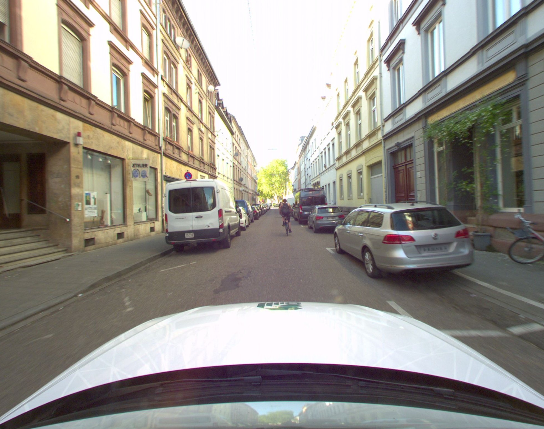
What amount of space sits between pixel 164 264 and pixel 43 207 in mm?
4282

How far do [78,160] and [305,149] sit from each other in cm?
4367

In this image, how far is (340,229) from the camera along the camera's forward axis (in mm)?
7484

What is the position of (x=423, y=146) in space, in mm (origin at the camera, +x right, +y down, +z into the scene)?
(5720, -2528, 9930)

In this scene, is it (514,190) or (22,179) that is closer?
(514,190)

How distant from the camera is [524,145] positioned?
589 cm

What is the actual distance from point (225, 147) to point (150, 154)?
68.8 ft

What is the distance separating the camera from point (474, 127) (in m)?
6.94

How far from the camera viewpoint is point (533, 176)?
5.72 metres

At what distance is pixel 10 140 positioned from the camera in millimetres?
8210

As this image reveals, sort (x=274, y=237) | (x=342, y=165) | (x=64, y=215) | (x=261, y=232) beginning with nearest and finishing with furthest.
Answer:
(x=64, y=215), (x=274, y=237), (x=261, y=232), (x=342, y=165)

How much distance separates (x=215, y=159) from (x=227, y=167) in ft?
24.8

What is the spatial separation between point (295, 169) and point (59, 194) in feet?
231

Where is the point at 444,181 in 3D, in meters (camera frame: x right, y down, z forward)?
(5.56, -1.05, 8.52)

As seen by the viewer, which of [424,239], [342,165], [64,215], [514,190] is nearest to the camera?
[424,239]

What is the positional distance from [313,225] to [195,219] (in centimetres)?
734

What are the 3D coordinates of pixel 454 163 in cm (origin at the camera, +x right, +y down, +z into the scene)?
(581, -163, 841)

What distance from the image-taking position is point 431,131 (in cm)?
843

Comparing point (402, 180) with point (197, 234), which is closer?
point (197, 234)

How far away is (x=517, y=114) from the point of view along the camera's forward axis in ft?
20.4

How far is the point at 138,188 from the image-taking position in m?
13.6

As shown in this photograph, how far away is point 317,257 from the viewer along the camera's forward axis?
298 inches

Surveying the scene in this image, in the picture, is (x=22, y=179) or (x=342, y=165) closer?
(x=22, y=179)
